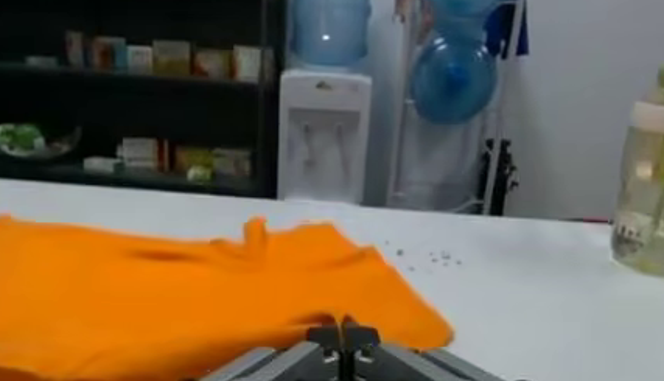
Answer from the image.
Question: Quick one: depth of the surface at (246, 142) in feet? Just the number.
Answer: 6.8

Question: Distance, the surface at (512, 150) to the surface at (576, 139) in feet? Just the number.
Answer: 0.8

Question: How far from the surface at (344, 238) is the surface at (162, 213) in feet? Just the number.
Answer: 0.8

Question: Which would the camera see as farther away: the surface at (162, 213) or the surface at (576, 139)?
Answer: surface at (576, 139)

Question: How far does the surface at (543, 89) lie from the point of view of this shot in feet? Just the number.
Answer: 6.4

